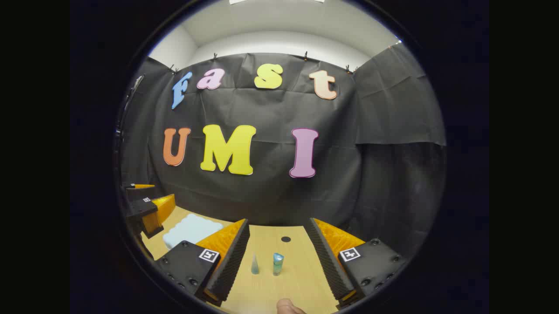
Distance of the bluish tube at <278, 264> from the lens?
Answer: 33cm
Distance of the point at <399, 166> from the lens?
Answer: 59cm
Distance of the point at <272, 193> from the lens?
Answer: 78cm
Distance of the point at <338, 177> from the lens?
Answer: 84cm
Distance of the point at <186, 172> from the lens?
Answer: 78cm
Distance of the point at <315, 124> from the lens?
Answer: 81cm
